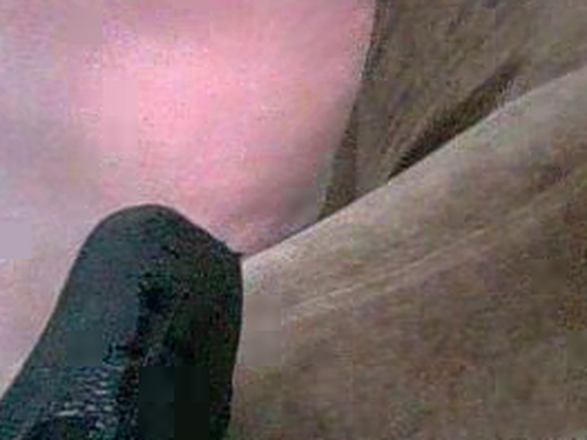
Question: Depth of the point at (x=273, y=182) minus depth of the point at (x=268, y=374)? Answer in m.
Answer: around 0.164m

Question: Next: depth of the point at (x=483, y=68) minus depth of the point at (x=572, y=85). Answer in m.
Answer: around 0.116m

Question: Distance of the point at (x=364, y=280) from the lens? Answer in m.
Answer: around 0.292m

Question: Is the point at (x=353, y=378) nearer the camera than the point at (x=150, y=358), or is it the reverse?
Answer: the point at (x=150, y=358)

Question: If you measured straight from the point at (x=273, y=182) to the point at (x=364, y=280) with a ruler, what would you get? Answer in m.
Answer: around 0.159m

Question: How far is the point at (x=268, y=374) from the point at (x=353, y=378)? Answer in m.
Answer: around 0.027m

